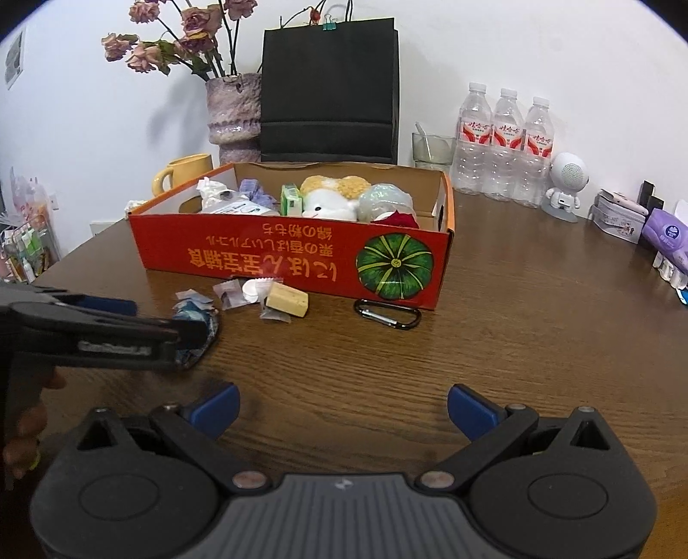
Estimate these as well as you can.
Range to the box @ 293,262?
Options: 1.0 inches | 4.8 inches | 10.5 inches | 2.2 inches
10.5 inches
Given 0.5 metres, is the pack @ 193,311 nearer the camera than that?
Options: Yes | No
Yes
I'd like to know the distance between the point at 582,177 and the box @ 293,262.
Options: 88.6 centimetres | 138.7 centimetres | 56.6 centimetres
56.6 centimetres
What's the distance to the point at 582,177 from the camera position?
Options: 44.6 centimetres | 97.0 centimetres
44.6 centimetres
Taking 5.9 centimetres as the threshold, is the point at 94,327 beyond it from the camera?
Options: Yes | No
Yes
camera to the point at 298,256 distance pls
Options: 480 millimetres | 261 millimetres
261 millimetres
